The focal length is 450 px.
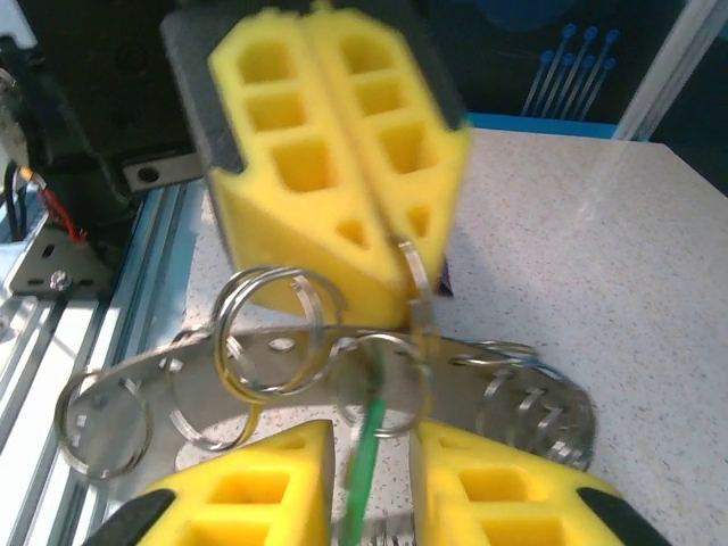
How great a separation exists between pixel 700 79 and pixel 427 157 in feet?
2.695

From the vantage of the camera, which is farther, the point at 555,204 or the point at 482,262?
the point at 555,204

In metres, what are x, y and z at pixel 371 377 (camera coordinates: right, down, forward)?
(0.001, 0.017, 0.078)

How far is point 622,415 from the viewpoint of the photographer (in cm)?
33.9

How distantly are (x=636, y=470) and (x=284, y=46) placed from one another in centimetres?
35.3

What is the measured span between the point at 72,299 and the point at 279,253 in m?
0.333

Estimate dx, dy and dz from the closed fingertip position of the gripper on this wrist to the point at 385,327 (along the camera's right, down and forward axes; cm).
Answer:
(0.2, -2.6, -1.4)

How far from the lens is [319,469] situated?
2.88 inches

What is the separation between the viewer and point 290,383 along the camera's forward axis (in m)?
0.075

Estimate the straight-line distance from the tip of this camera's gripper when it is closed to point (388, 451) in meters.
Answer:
0.216

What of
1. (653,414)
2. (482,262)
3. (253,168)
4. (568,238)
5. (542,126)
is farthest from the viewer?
(542,126)

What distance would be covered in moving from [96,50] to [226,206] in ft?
0.179

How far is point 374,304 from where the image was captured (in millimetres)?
76

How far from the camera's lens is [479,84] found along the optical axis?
69.5 centimetres

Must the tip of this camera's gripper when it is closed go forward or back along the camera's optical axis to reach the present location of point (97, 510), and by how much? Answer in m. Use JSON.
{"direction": "forward", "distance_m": 0.153}

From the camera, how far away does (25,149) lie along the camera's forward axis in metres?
0.305

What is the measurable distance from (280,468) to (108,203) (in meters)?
0.365

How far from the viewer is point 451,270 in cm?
42.9

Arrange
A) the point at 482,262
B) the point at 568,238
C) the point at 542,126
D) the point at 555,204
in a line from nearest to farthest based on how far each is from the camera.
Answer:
the point at 482,262
the point at 568,238
the point at 555,204
the point at 542,126

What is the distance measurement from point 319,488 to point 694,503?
34.1 centimetres

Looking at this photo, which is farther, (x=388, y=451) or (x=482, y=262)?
(x=482, y=262)

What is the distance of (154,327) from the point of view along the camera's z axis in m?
0.340

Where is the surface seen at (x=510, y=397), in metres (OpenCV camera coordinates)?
(0.030, 0.025, 0.092)

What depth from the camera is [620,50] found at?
26.97 inches

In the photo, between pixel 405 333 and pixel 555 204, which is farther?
pixel 555 204

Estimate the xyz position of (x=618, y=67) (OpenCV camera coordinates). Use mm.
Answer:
(405, -337, 706)

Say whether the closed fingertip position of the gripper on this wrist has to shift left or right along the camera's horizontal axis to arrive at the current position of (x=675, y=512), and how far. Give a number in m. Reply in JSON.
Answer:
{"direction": "right", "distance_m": 0.203}
